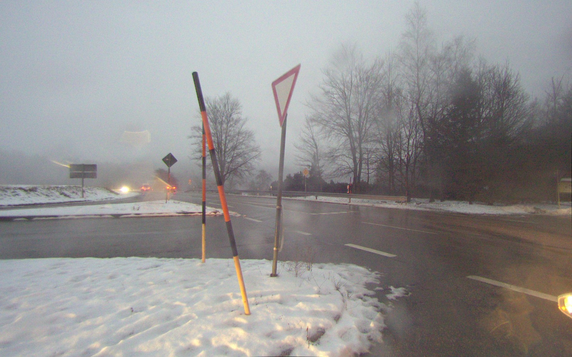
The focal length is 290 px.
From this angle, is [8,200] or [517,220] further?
[8,200]

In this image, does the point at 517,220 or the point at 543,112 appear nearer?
the point at 517,220

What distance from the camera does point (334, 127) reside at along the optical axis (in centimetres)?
3350

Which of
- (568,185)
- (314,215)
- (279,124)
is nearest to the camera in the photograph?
(279,124)

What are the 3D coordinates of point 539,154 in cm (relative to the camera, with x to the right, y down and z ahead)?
(2179, -220, 2541)

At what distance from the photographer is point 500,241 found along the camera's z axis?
306 inches

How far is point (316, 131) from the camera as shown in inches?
1319

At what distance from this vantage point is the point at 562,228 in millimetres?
10121

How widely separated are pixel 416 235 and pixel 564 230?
5630mm

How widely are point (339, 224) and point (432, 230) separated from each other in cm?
294

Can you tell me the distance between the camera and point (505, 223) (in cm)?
1102

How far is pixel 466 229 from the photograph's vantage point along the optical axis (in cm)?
958

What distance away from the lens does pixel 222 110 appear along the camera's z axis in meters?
2.61

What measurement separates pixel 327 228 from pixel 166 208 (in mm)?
7144

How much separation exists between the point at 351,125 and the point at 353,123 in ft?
11.0

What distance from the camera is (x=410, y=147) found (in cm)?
2399

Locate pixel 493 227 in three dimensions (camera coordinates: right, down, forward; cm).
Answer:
(713, 157, 1020)

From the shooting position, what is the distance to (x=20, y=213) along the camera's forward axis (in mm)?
9576

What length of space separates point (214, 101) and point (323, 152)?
99.4ft

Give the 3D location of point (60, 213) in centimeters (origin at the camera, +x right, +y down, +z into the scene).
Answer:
(-787, 108, 1013)

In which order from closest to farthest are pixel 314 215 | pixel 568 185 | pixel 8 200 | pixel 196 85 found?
pixel 196 85 → pixel 314 215 → pixel 8 200 → pixel 568 185

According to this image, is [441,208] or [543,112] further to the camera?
[543,112]

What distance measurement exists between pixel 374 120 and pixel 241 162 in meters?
28.7
